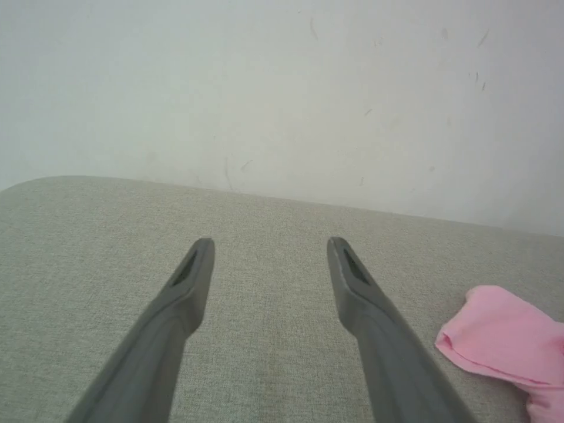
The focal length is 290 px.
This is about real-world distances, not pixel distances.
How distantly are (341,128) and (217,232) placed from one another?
1.021ft

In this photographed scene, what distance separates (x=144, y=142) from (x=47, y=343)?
0.414 metres

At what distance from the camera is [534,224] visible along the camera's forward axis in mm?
622

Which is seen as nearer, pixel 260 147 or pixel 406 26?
pixel 406 26

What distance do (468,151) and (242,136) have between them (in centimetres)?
42.1

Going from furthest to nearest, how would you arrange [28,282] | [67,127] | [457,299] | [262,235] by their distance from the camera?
[67,127]
[262,235]
[457,299]
[28,282]

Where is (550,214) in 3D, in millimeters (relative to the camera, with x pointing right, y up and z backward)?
(583, -7, -609)

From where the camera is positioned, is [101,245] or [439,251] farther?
[439,251]

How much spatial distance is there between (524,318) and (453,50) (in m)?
0.401

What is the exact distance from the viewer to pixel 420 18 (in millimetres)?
415

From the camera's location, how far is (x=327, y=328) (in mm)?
223

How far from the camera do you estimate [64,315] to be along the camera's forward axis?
209 millimetres

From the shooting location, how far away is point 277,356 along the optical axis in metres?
0.199

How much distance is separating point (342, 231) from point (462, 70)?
350 millimetres

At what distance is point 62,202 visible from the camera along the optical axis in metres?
0.343

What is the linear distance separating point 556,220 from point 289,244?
2.198 ft

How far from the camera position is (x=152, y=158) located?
0.547 meters

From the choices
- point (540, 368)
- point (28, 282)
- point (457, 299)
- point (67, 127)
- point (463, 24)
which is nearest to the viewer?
point (540, 368)

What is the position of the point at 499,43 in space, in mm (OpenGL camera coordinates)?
(340, 262, -431)

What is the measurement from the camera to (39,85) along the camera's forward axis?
18.59 inches

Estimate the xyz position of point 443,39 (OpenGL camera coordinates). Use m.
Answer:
(0.248, 0.265, -0.430)

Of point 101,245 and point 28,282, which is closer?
point 28,282

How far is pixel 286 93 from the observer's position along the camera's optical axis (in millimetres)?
479
